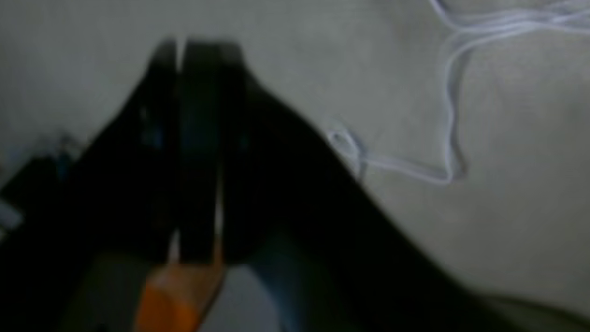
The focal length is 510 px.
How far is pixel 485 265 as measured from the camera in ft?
3.247

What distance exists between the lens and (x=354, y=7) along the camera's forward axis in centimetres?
69.8

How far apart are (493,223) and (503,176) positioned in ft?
0.382

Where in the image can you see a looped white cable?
(494, 23)

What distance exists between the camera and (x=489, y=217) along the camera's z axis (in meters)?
0.896

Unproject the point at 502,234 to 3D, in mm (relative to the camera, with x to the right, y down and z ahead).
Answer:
(328, 107, 914)

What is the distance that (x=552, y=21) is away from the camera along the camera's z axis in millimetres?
615

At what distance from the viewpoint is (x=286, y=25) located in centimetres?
76.5

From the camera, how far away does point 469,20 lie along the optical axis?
651mm

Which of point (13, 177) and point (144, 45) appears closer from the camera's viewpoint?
point (144, 45)

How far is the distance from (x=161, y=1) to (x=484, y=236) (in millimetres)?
673

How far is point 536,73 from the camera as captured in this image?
67.0cm

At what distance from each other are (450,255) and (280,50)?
0.501 m

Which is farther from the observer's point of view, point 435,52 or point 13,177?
point 13,177

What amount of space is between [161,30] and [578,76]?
624 mm

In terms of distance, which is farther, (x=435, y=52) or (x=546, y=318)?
(x=546, y=318)

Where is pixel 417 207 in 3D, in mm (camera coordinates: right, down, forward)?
(205, 68, 951)

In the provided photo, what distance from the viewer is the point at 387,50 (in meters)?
0.730
